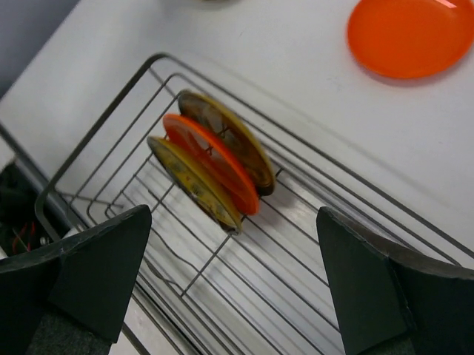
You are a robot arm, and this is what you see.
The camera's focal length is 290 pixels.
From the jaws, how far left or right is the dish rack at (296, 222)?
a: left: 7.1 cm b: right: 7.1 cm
b
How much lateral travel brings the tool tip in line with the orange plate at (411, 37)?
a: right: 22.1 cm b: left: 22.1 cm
a
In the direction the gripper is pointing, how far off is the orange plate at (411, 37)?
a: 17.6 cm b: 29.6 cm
b
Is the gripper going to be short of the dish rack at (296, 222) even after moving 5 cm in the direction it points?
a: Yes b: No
a
